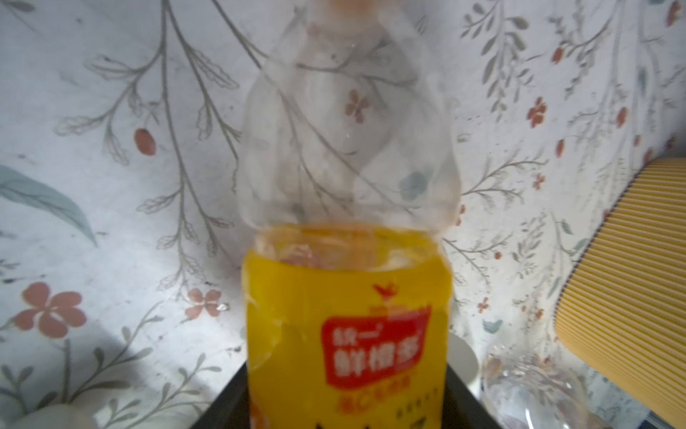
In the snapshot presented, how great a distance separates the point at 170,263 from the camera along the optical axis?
9.4cm

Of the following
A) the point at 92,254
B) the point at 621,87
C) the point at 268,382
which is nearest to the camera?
the point at 268,382

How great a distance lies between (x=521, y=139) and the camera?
0.499ft

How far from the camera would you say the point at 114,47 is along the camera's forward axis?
73 mm

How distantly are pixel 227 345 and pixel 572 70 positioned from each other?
0.816 feet

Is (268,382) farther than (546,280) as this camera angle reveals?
No

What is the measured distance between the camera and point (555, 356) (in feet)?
0.87

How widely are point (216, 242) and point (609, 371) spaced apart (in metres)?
0.33

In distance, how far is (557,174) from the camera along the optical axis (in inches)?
6.96

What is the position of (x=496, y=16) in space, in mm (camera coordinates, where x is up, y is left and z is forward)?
(93, -77, 121)

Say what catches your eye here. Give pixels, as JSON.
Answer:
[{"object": "yellow-label bottle", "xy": [345, 316]}]

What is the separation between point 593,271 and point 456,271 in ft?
0.51

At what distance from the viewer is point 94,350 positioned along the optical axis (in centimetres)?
9.2

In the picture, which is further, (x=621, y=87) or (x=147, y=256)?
(x=621, y=87)

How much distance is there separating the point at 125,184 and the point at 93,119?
0.02 meters

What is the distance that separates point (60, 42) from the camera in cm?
6.8

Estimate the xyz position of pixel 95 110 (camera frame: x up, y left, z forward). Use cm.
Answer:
(3.0, 7.7, 7.4)

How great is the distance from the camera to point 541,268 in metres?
0.20
